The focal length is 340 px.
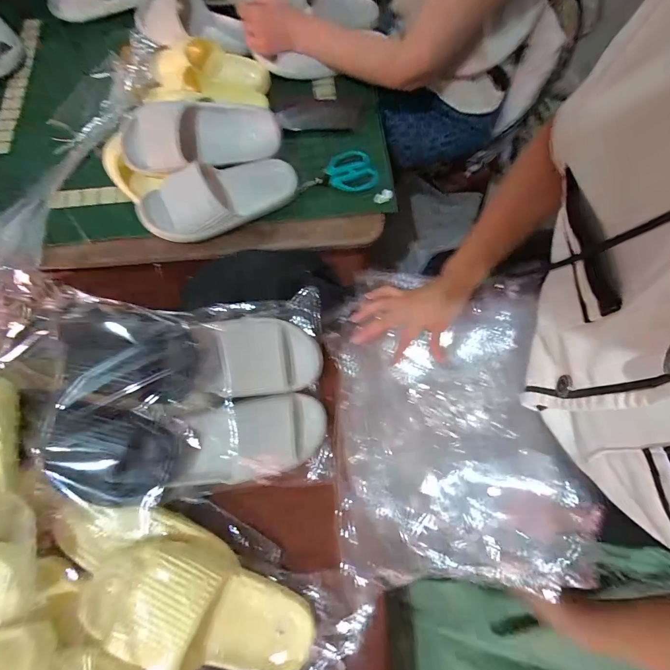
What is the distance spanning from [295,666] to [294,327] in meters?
0.419

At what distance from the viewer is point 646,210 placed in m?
0.193

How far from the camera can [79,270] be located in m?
0.609

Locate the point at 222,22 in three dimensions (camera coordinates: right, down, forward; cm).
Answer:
(-25.6, -71.3, 77.8)

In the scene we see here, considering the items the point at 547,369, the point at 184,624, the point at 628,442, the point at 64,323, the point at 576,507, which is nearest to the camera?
the point at 628,442

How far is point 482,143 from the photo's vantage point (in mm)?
855

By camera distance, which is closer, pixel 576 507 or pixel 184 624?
pixel 184 624

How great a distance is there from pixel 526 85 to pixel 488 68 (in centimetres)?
11.8

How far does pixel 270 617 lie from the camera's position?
1.364 feet

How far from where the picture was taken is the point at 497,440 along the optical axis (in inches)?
17.54

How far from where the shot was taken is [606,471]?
0.865 feet

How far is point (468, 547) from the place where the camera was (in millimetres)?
419

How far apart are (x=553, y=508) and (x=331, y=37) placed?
884 mm

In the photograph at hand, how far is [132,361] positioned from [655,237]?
0.483m

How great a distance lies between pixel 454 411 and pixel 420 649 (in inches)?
21.06

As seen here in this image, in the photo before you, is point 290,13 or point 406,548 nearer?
point 406,548

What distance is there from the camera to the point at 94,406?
15.55 inches

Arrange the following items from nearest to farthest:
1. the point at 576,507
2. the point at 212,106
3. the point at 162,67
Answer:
1. the point at 576,507
2. the point at 212,106
3. the point at 162,67

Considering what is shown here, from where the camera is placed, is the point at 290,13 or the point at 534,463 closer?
the point at 534,463

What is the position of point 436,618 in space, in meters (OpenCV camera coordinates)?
(0.201, 0.563, 0.675)

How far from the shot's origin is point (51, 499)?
0.417 metres

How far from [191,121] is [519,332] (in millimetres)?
601

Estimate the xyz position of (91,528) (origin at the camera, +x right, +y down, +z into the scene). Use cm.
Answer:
(-29.7, 23.7, 41.7)
